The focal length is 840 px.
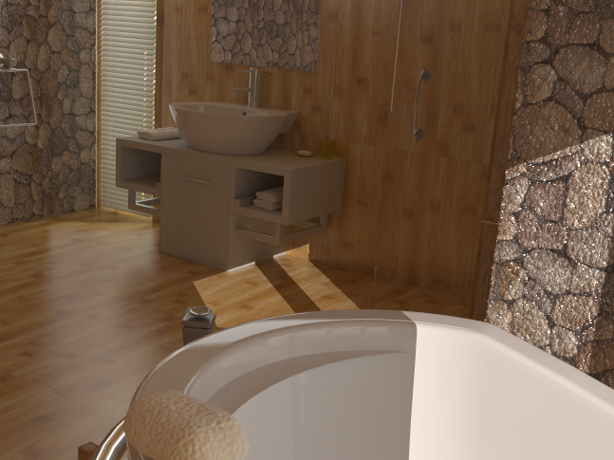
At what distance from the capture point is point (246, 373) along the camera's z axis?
144cm

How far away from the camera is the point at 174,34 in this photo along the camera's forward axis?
4.80 meters

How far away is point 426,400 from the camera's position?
1607 mm

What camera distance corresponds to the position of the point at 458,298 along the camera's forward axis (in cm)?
356

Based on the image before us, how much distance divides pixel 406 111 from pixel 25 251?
2.18 meters

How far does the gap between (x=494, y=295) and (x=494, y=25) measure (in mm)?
1198

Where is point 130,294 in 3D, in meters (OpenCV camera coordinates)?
(-0.80, 0.29, 3.76)

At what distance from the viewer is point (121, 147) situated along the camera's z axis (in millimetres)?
4488

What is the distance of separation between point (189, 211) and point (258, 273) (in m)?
0.48

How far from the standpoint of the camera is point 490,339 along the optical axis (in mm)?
1559

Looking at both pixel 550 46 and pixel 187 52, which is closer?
pixel 550 46

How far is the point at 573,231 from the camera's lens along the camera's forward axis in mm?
2477

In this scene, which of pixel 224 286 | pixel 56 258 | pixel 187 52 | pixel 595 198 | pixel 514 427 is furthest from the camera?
pixel 187 52

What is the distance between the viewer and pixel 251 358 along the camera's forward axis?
4.75 feet

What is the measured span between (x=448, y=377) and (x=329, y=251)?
2.87 metres

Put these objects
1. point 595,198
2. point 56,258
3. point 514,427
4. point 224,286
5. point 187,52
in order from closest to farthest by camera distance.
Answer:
point 514,427 < point 595,198 < point 224,286 < point 56,258 < point 187,52

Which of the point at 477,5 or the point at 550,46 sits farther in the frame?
the point at 477,5

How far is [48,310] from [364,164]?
1.71 metres

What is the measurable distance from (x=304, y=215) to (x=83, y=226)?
5.03ft

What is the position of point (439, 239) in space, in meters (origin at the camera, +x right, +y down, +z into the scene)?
(0.54, 0.04, 3.46)

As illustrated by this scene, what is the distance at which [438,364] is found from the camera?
1593mm

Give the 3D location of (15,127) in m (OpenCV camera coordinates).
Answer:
(-1.64, -0.57, 4.71)
